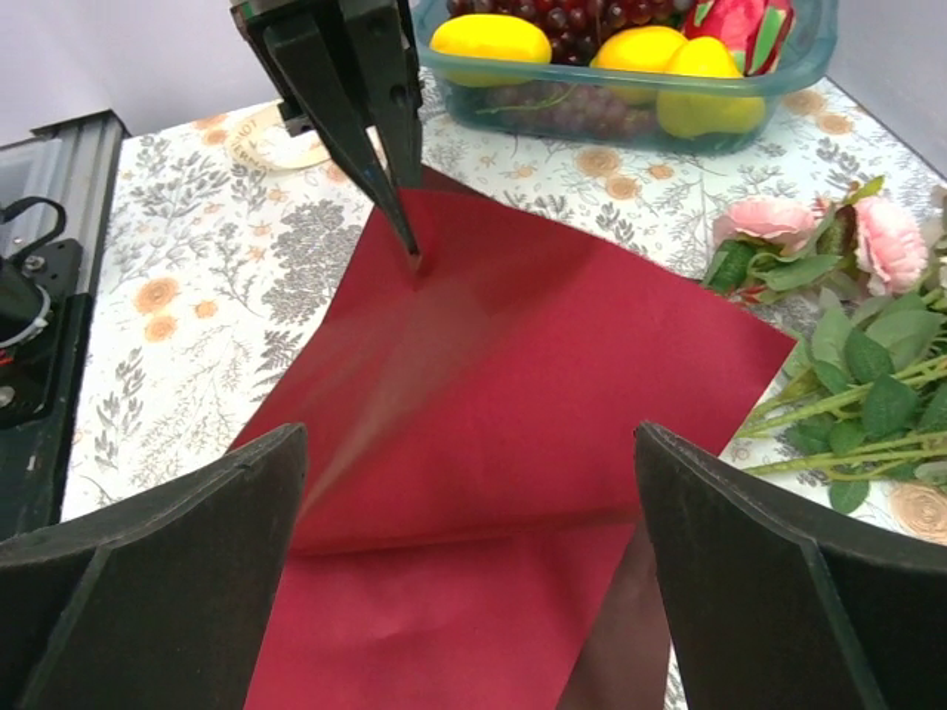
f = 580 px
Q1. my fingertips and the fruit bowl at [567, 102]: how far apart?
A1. around 43.8 cm

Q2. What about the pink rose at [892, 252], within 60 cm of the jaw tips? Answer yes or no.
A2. yes

